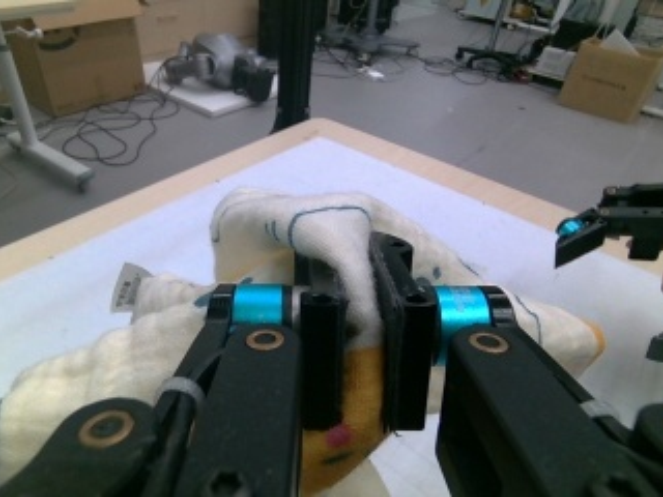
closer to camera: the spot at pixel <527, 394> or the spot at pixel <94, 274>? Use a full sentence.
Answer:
Depth-wise, of the spot at pixel <527, 394> and the spot at pixel <94, 274>, the nearer is the spot at pixel <527, 394>.
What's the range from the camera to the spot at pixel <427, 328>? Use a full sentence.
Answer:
From where the picture was taken, the spot at pixel <427, 328> is about 8.0 cm away.
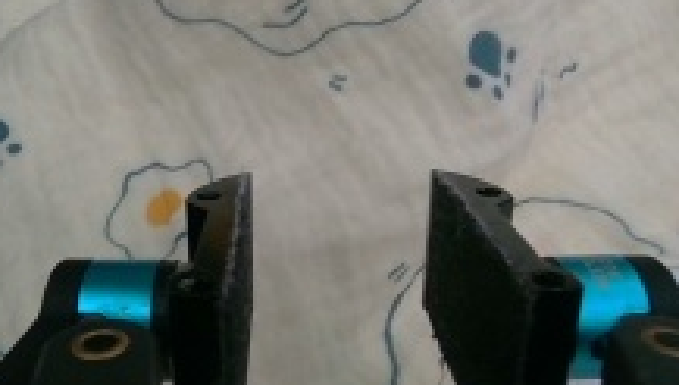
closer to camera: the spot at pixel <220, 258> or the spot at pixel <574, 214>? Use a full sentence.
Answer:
Depth-wise, of the spot at pixel <220, 258> and the spot at pixel <574, 214>, the nearer is the spot at pixel <220, 258>.
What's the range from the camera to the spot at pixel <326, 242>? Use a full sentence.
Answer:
From where the picture was taken, the spot at pixel <326, 242> is about 16.5 cm away.
